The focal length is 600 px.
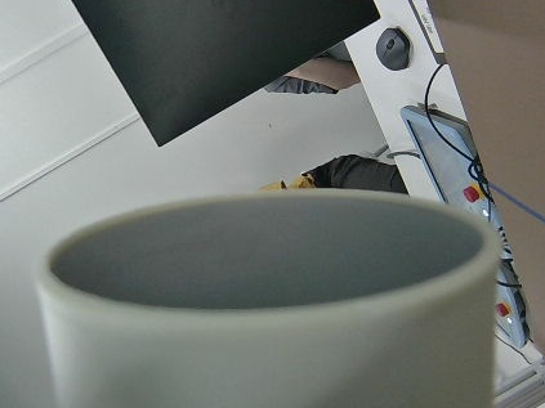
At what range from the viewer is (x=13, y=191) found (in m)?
2.526

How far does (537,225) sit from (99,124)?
6.885 ft

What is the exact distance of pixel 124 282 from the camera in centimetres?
13.5

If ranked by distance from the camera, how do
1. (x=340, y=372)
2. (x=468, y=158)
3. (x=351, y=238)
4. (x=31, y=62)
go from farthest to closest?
(x=31, y=62) > (x=468, y=158) > (x=351, y=238) > (x=340, y=372)

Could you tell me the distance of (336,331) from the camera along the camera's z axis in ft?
0.271

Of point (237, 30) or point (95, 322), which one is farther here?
point (237, 30)

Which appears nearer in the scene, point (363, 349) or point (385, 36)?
point (363, 349)

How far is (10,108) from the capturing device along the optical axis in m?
2.384

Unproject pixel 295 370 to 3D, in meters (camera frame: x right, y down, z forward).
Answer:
(0.003, 0.023, 0.082)

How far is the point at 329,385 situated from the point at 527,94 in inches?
22.97

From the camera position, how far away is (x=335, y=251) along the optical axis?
145 mm

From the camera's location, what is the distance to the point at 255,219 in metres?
0.149

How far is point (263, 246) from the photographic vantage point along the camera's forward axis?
15.0cm

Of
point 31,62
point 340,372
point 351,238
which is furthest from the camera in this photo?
point 31,62

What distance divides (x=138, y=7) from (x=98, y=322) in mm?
657

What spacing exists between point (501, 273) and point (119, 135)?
1825 mm

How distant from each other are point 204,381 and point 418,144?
119.3cm

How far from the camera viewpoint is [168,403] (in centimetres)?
8.5

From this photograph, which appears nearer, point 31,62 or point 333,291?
point 333,291

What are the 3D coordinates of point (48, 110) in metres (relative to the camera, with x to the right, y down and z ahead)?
(-0.939, -0.395, 2.430)

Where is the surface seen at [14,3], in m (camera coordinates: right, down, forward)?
(-1.002, -0.783, 2.235)

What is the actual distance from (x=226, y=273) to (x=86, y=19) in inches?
24.03

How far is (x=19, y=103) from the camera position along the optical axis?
2.385 meters
